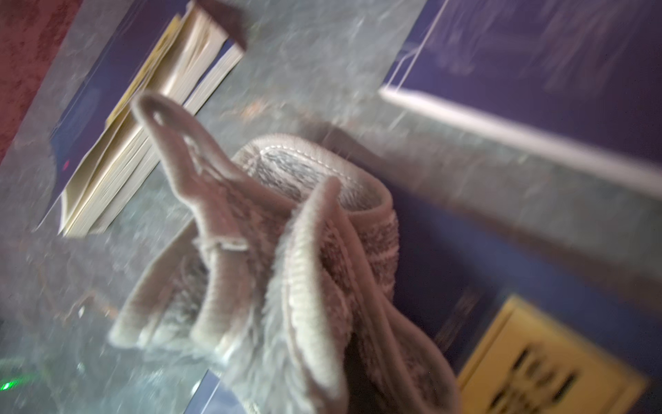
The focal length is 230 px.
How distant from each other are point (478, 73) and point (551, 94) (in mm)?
26

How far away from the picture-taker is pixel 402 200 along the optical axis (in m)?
0.104

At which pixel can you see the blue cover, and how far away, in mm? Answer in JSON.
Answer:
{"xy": [465, 251], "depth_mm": 88}

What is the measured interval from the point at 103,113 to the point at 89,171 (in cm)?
5.6

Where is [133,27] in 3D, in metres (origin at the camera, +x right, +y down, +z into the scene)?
(-0.171, -0.146, 0.206)

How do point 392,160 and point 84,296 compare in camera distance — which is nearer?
point 392,160

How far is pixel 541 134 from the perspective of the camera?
8.3 centimetres

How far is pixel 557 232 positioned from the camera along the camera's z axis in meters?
0.086

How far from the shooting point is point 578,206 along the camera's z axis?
8.5 centimetres

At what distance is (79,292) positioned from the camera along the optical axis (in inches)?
8.04

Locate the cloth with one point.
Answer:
(286, 268)

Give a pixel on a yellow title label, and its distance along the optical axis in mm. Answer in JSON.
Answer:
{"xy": [552, 369], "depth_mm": 72}

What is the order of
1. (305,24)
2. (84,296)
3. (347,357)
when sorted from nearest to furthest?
(347,357) → (305,24) → (84,296)

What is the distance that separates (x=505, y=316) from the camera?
8.0cm

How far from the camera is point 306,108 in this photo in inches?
5.57

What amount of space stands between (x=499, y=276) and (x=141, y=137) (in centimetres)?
22.6

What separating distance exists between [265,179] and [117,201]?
0.161m

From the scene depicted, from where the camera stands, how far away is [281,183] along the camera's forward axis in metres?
0.113

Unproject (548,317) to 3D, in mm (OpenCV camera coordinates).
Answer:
(72, 34, 75)

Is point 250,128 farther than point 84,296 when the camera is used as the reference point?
No
